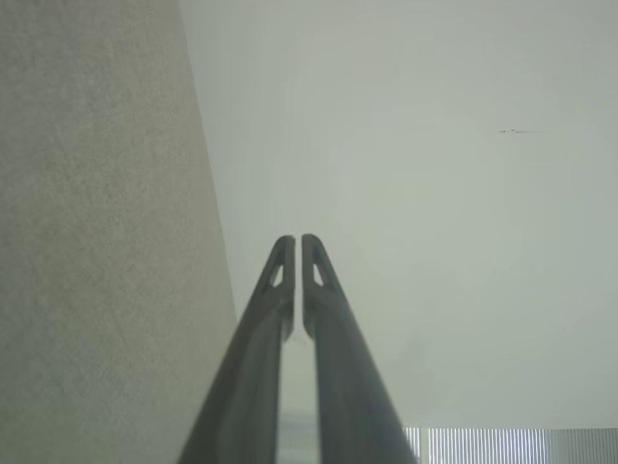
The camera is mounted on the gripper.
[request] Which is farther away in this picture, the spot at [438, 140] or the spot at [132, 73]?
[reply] The spot at [438, 140].
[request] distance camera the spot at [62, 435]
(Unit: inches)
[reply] Approximately 6.5 inches.
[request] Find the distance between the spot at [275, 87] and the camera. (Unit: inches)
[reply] Approximately 19.4 inches.
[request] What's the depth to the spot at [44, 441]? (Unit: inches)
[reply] Approximately 6.0 inches.
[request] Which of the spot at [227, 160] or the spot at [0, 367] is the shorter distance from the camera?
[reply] The spot at [0, 367].
